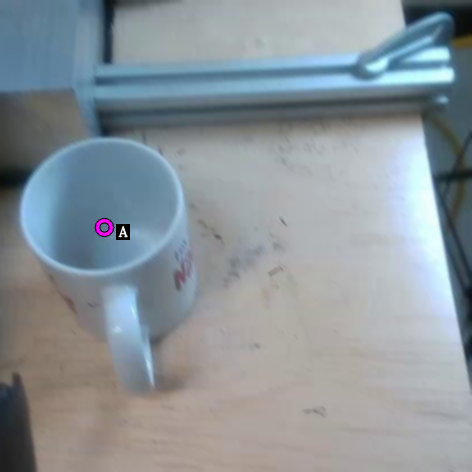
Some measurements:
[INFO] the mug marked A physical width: 79 mm.
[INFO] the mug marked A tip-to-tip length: 123 mm.
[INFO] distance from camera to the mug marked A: 417 mm.
